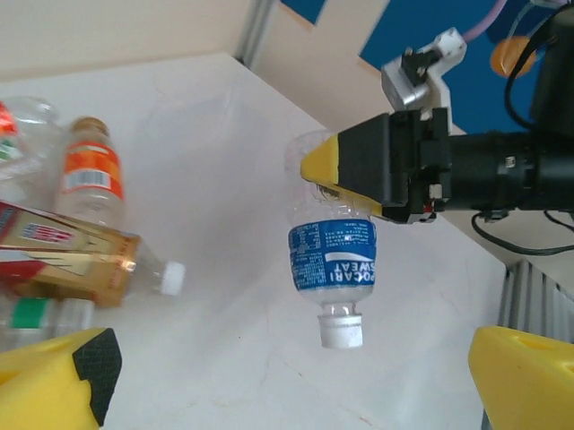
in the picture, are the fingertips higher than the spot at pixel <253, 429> yes
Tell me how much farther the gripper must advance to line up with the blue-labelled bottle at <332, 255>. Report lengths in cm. 13.9
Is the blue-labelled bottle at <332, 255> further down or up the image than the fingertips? up
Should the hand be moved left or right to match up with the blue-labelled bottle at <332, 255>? right
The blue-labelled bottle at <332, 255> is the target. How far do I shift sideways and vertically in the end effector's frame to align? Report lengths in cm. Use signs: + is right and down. 2.8, 6.0
